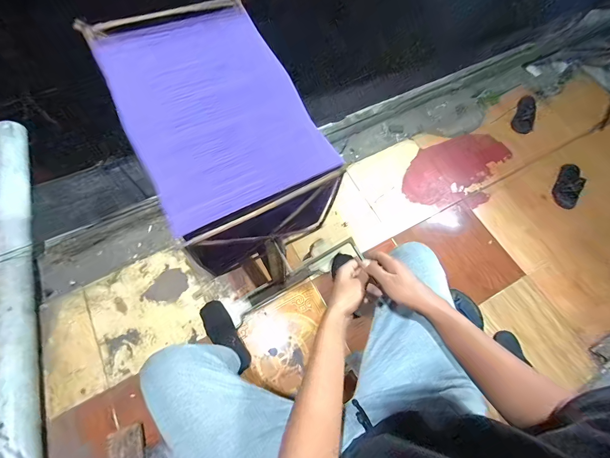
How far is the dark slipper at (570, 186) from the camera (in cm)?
131.4
